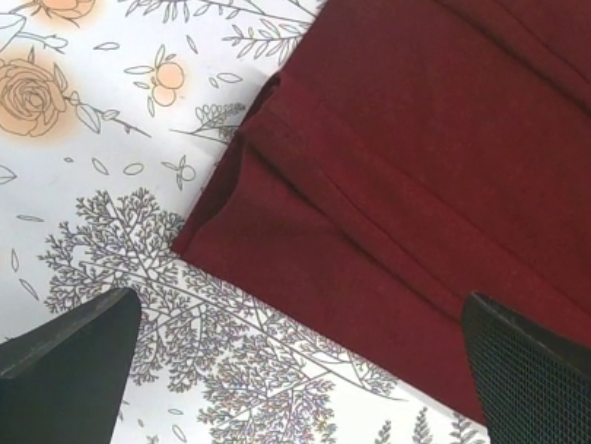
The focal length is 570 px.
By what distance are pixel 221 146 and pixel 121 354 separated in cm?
10.3

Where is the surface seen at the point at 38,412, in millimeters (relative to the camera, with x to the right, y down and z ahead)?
(-44, 32, 96)

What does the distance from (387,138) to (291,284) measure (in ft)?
0.23

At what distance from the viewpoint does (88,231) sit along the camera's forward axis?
0.708ft

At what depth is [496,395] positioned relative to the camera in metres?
0.12

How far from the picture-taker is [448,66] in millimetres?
232

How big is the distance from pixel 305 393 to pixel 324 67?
0.13 meters

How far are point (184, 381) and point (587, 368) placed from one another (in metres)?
0.17

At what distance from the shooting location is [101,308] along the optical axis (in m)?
0.13

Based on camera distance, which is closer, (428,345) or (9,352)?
(9,352)

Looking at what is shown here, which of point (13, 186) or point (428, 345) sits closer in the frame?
point (13, 186)

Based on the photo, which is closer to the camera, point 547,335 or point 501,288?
point 547,335

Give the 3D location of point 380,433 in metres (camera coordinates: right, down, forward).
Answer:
(0.038, 0.094, 0.251)

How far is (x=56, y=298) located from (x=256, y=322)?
78mm

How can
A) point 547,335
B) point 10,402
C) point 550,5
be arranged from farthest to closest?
point 550,5 → point 547,335 → point 10,402

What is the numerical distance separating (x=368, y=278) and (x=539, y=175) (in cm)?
8.7

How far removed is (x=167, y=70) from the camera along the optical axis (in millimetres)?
214

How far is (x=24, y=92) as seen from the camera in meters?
0.20

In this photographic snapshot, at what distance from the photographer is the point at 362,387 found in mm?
246

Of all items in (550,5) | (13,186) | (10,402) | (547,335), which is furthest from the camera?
(550,5)

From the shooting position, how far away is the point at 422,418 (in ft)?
0.83

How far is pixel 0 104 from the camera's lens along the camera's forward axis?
0.20 m

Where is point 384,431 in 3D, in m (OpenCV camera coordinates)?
(0.040, 0.093, 0.251)
